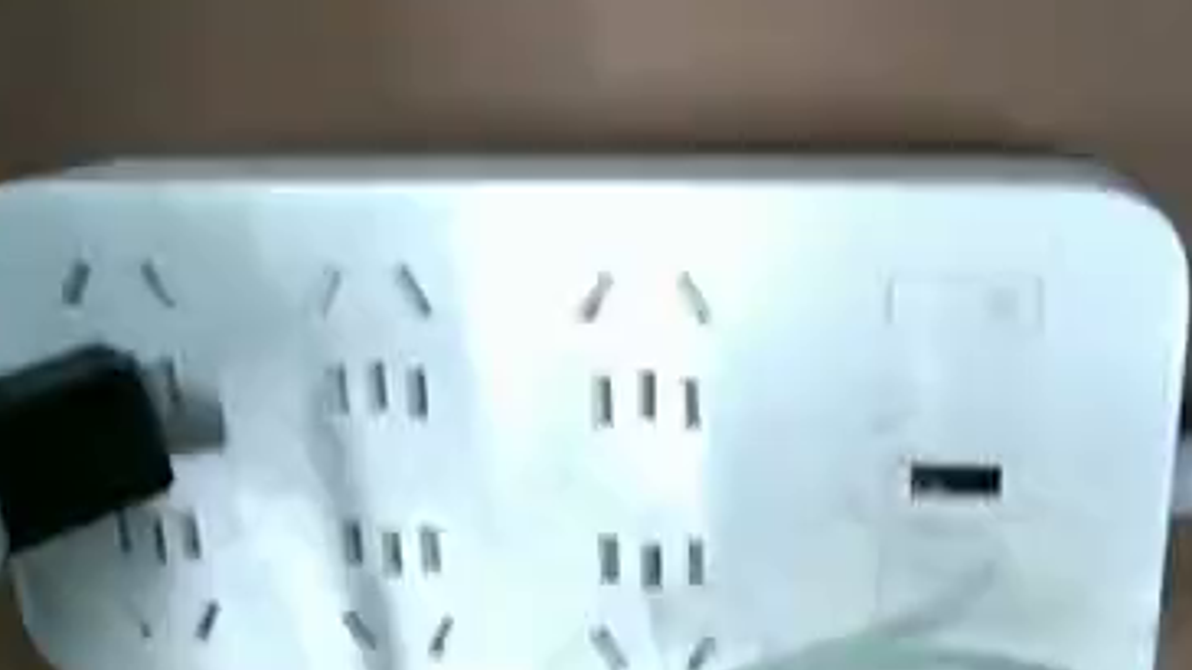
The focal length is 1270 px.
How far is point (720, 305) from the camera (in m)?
0.175
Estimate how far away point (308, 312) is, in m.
0.186
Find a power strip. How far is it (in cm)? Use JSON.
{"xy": [563, 436], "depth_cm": 18.4}
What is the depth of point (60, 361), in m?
0.185
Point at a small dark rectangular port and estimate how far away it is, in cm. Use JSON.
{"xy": [932, 482], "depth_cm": 17.7}
